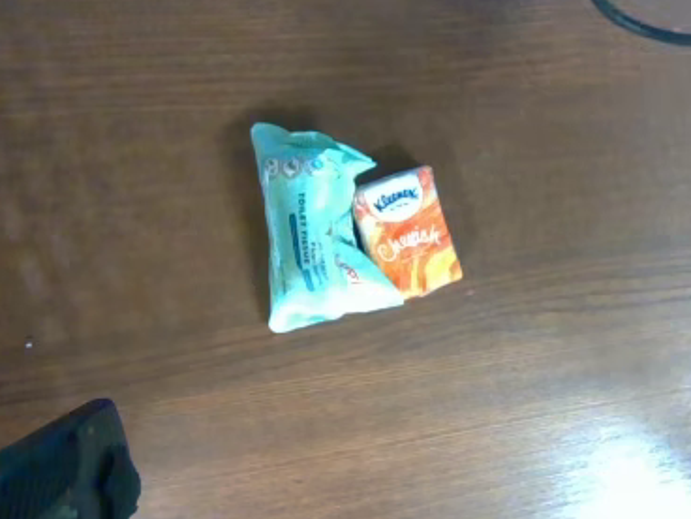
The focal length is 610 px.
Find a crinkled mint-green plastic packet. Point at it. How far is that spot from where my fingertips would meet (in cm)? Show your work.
Where the fingertips would meet: pixel (426, 429), depth ≈ 9.5 cm
Crinkled mint-green plastic packet: pixel (327, 281), depth ≈ 35.5 cm
Forward = object depth - fingertip depth = 35.5 - 9.5 = 26.0 cm
Right of the fingertips ≈ -6.0 cm
Down from the fingertips ≈ 0.6 cm
Straight-line distance = √(forward² + right² + down²) = √(26.0² + (-6.0)² + 0.6²) = 26.7 cm
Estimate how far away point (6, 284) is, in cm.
35.8
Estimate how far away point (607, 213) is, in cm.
43.8
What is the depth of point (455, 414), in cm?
41.8
